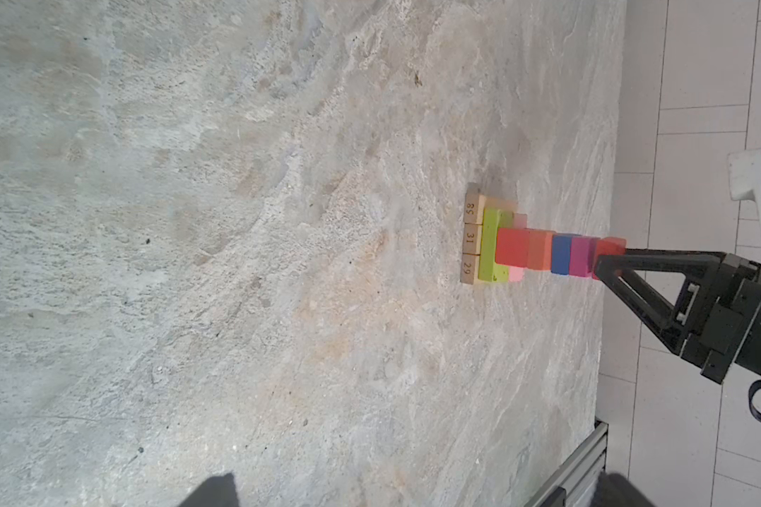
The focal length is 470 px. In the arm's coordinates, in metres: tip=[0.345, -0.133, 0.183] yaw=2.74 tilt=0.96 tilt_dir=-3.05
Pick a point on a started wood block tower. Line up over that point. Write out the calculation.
Started wood block tower: pixel (506, 248)
Going straight down, the gripper lands at: (84, 339)
Gap right in the image ≈ 0.298 m
Gap up in the image ≈ 0.011 m
Image right, in the arm's axes = (cos(yaw), sin(yaw)) = (cos(2.74), sin(2.74)) = (-0.920, 0.391)
Image up, in the arm's axes = (-sin(yaw), cos(yaw)) = (-0.391, -0.920)
Move = gap right × image right + gap up × image up = 0.298 × (-0.920, 0.391) + 0.011 × (-0.391, -0.920) = (-0.278, 0.106) m
Goal = tip + move = (0.345, -0.133) + (-0.278, 0.106) = (0.067, -0.027) m
Length of the move = √((-0.278)² + 0.106²) = 0.298 m
Lined up to begin with (within 0.02 m)? 0.298 ≥ 0.02, so no
